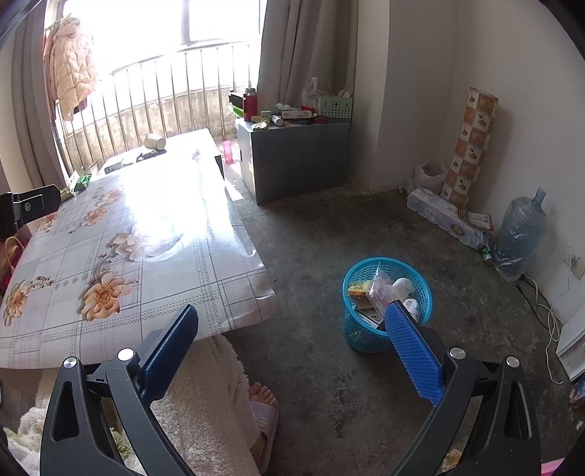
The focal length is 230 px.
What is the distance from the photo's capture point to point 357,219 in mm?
1149

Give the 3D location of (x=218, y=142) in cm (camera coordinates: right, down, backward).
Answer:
(-74.8, -96.6, -213.4)

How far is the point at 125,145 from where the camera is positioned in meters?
1.801

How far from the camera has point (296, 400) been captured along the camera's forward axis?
53.4 cm

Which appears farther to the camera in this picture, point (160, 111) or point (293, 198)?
point (160, 111)

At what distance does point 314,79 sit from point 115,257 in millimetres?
1240

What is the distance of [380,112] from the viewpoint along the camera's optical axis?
1042 millimetres

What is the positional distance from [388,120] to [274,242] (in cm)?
90.0

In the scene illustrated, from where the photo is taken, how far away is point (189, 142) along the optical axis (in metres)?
0.835

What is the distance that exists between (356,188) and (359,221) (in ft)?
1.131

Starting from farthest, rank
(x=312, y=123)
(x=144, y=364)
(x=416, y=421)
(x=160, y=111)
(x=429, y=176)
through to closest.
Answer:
(x=160, y=111) > (x=429, y=176) > (x=312, y=123) > (x=416, y=421) > (x=144, y=364)

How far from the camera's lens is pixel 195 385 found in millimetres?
204

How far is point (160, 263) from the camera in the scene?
0.272 m

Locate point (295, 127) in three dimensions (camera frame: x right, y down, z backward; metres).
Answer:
(0.016, -0.538, -1.038)

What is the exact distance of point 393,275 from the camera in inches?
26.00

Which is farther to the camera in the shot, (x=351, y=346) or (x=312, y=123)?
(x=312, y=123)

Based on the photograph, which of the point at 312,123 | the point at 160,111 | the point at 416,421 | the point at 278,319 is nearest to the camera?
the point at 416,421

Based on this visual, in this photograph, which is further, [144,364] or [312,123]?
[312,123]

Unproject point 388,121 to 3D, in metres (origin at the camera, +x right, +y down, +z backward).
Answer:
(0.522, -0.635, -1.078)

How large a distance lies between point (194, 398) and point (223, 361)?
0.093 metres

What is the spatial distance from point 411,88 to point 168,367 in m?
1.444

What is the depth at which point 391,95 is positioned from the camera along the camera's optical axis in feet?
3.201

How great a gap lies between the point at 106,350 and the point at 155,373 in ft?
0.668
